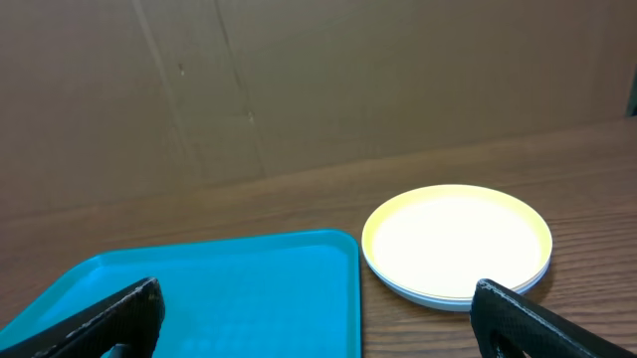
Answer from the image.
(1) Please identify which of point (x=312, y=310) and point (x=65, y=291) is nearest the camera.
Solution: point (x=312, y=310)
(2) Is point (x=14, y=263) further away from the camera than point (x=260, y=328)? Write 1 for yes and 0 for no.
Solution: 1
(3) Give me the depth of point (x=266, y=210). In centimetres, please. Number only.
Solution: 52.6
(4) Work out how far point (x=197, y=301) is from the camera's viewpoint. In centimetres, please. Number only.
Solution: 36.2
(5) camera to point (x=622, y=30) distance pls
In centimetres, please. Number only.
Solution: 49.0
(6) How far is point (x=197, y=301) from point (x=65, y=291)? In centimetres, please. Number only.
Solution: 21.6
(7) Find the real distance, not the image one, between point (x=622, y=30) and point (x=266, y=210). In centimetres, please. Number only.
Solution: 61.6
